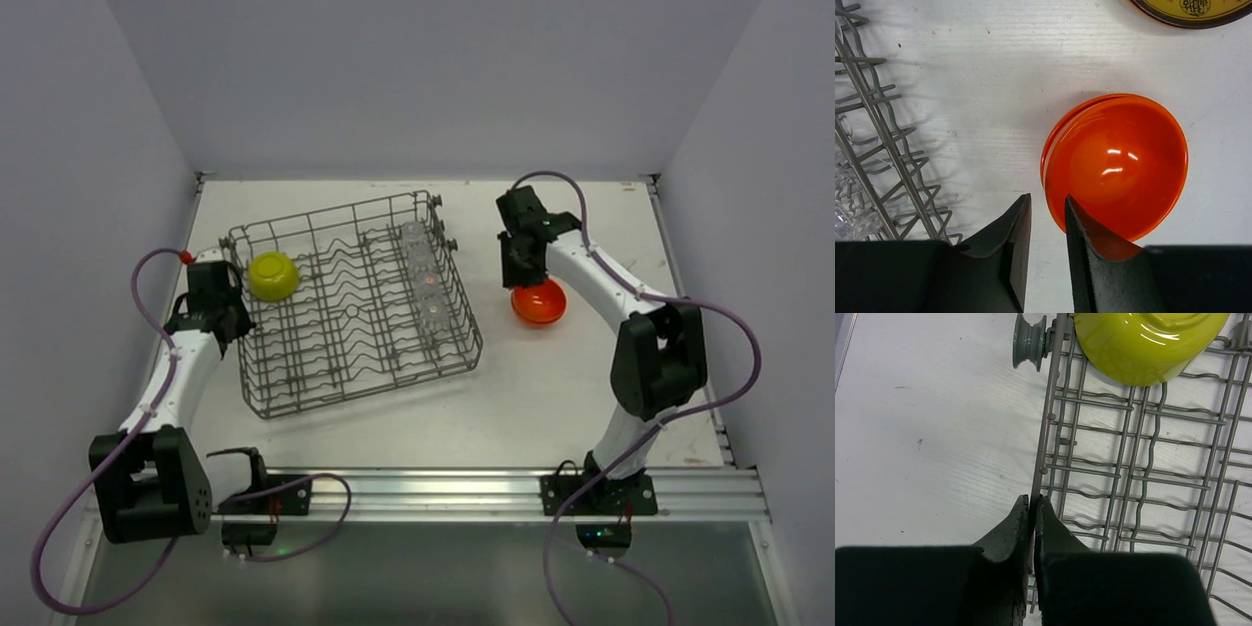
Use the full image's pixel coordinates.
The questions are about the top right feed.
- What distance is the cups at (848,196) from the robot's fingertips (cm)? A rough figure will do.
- It's 15 centimeters.
